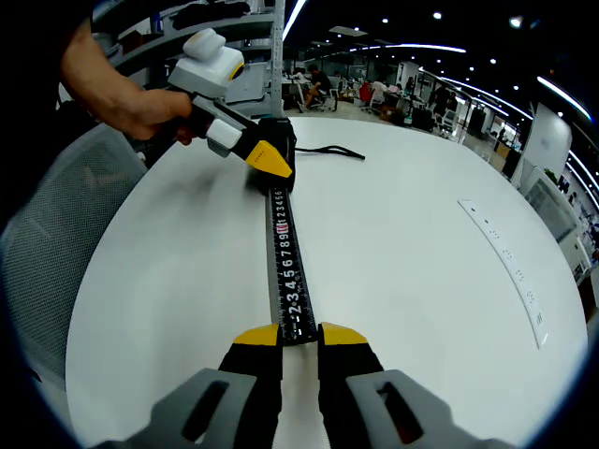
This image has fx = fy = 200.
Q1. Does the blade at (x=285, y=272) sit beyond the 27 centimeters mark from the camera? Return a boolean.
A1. false

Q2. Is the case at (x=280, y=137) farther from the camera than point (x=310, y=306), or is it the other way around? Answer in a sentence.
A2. Comparing point (x=310, y=306) and the case at (x=280, y=137), the more distant object is the case at (x=280, y=137).

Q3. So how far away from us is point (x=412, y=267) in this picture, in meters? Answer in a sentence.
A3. The depth of point (x=412, y=267) is 0.174 meters.

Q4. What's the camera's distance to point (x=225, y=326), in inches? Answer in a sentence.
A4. Seen from the camera, point (x=225, y=326) lies at a depth of 5.1 inches.

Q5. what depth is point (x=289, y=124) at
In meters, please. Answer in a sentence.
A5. Point (x=289, y=124) is at a depth of 0.211 meters.

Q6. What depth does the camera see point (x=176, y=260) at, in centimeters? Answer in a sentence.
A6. Seen from the camera, point (x=176, y=260) lies at a depth of 16.7 centimeters.

